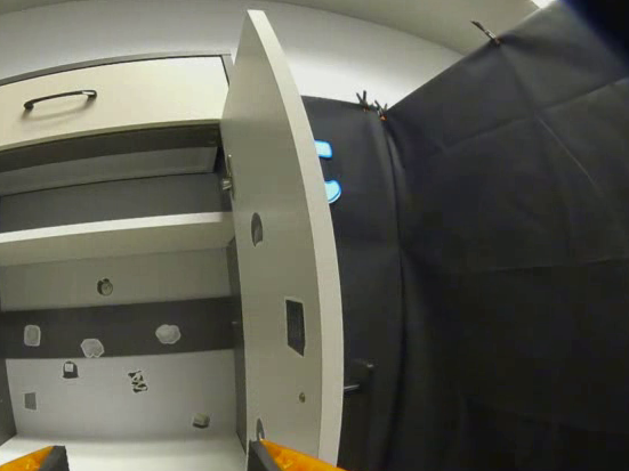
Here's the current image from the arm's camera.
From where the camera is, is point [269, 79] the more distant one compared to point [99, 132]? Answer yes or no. No.
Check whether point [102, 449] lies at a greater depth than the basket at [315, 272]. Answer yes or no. Not visible.
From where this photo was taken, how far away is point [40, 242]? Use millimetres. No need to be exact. 412 millimetres.
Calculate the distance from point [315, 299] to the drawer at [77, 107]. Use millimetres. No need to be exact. 464 millimetres.
